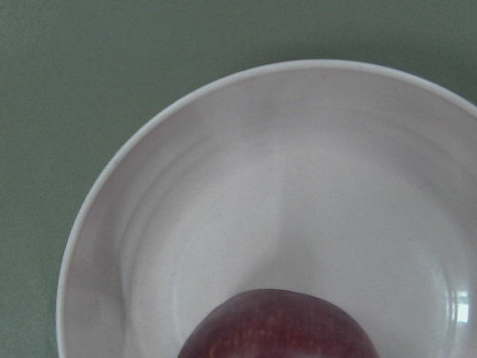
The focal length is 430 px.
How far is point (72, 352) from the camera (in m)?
0.176
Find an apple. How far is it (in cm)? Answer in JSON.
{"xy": [271, 347], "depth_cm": 14.6}
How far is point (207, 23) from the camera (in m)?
0.187
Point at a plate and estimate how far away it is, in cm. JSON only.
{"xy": [347, 184], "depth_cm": 18.3}
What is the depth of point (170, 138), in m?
0.171
